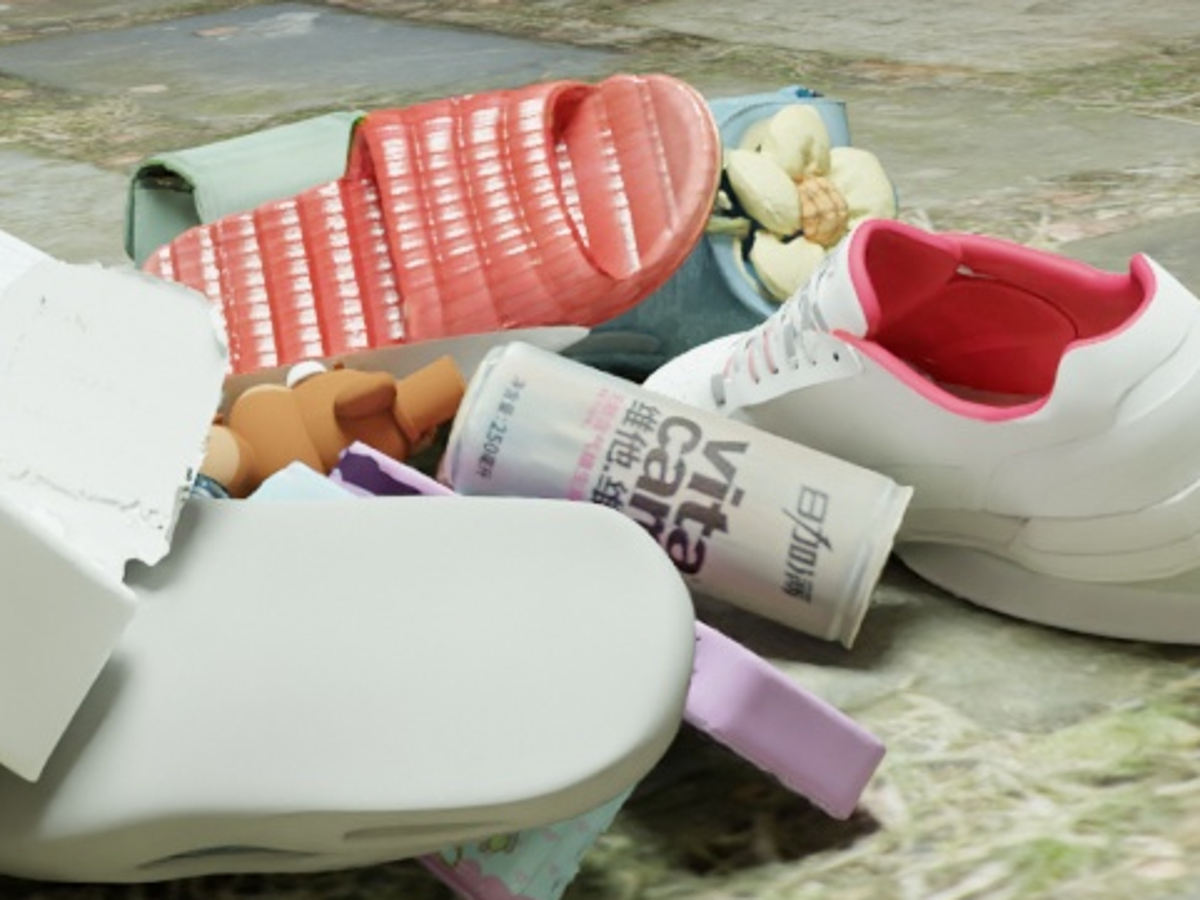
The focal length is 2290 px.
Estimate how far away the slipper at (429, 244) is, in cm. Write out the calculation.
Edge pixels: (142, 267), (715, 186)
Actual span across the view ≈ 22.5 cm
Span in the image = √((715 - 142)² + (267 - 186)²) = 579 px
Depth = focal length · actual span / span in the image = 2290 · 22.5 / 579 = 89.0 cm
